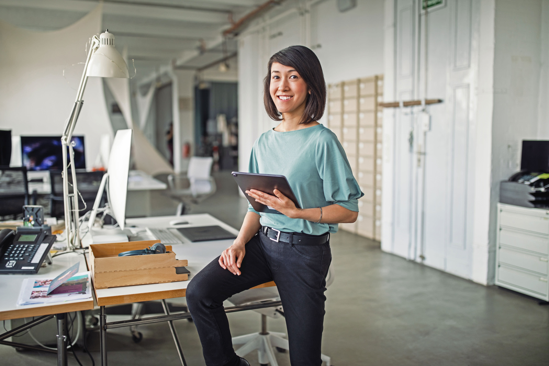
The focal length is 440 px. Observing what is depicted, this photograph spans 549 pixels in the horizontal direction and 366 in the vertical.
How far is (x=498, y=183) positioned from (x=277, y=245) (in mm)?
2763

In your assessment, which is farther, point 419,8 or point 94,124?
point 94,124

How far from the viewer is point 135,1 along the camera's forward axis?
733 centimetres

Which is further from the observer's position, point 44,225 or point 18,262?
point 44,225

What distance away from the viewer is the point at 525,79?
3.63 m

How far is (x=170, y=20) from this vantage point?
884 centimetres

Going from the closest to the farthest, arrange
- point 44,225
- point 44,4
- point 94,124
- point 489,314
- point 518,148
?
point 44,225, point 489,314, point 518,148, point 94,124, point 44,4

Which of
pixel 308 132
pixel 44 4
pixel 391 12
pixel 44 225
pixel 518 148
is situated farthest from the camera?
pixel 44 4

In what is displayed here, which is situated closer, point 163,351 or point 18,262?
point 18,262

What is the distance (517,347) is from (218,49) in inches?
386

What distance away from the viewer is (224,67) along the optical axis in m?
8.72

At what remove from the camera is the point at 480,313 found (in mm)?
3061

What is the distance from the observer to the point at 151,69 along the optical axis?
1575 centimetres

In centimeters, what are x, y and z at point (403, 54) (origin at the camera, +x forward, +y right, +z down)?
(438, 129, -128)

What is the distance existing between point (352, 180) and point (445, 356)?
1544mm

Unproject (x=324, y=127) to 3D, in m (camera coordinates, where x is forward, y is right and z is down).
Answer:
(1.58, 0.18, -0.20)

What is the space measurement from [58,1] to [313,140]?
24.1ft

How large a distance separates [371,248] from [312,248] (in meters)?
3.59

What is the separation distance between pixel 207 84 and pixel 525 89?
12.5 meters

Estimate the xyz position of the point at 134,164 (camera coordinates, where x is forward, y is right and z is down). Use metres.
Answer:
(8.20, -2.61, -0.35)

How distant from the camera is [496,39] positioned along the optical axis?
344 centimetres

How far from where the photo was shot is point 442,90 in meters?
4.00

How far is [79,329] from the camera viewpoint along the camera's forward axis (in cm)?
250
